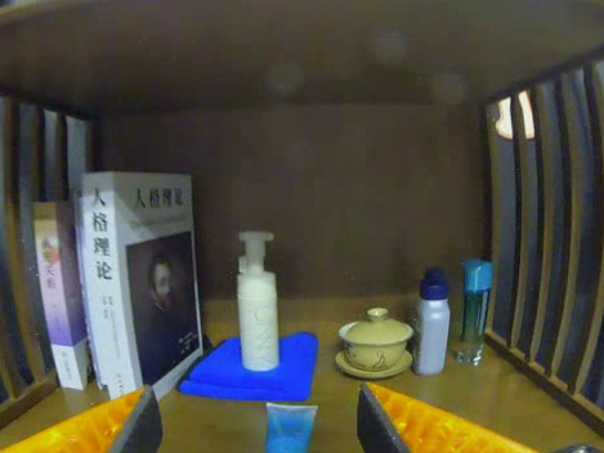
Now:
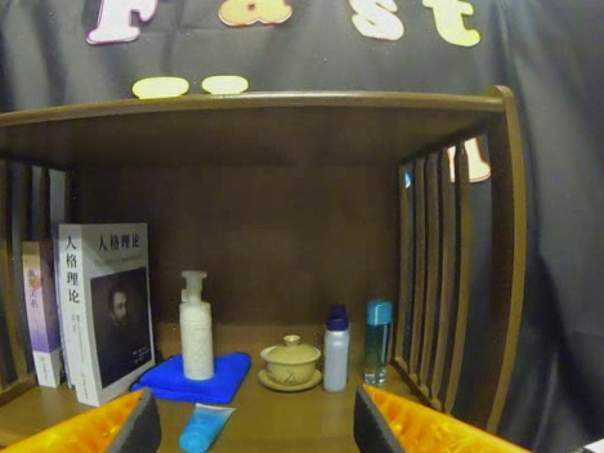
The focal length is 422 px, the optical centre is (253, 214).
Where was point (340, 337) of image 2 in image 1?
[439, 308]
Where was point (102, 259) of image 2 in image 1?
[139, 219]
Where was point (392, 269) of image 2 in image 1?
[481, 230]
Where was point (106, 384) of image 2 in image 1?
[148, 382]
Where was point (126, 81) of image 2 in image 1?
hidden
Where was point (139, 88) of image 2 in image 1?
hidden
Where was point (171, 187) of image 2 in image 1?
[218, 134]
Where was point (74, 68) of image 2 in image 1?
hidden
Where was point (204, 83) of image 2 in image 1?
hidden
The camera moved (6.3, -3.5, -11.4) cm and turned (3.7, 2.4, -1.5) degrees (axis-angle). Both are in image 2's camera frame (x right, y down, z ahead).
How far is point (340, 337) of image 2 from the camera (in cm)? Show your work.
In image 1: (439, 308)
Lens distortion: too large to triangulate
Depth ≈ 50.6 cm
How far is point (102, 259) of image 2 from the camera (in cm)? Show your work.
In image 1: (139, 219)
Lens distortion: too large to triangulate
Depth ≈ 48.5 cm
